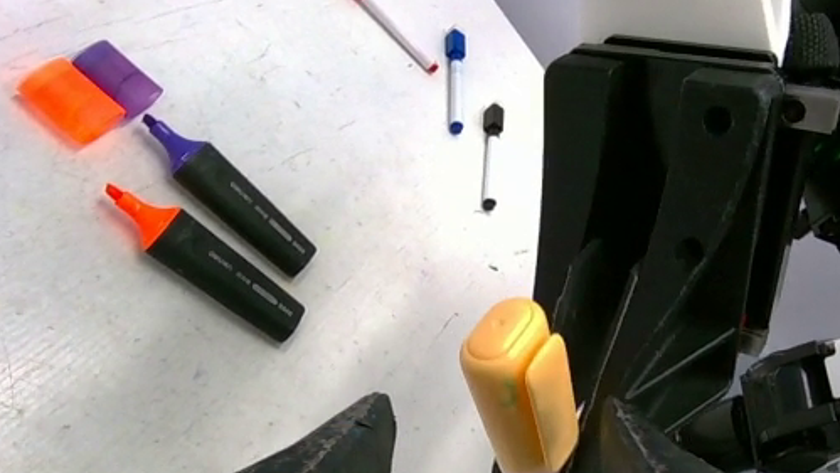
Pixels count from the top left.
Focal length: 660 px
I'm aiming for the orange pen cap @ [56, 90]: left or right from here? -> left
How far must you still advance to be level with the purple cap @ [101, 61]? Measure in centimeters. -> 20.1 centimeters
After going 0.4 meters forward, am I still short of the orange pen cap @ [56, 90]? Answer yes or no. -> no
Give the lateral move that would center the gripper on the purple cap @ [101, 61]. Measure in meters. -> left by 0.185 meters
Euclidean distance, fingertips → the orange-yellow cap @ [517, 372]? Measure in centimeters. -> 1.5 centimeters
